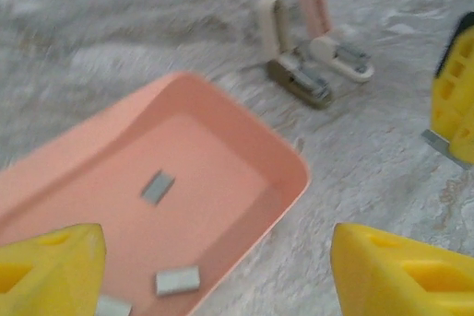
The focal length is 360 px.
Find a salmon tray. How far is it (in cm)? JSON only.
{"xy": [218, 154], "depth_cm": 28.4}
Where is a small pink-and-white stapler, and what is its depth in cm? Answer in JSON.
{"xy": [327, 51], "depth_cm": 36.0}
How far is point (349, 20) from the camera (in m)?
0.428
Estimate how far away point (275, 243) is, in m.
0.244
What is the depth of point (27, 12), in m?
0.376
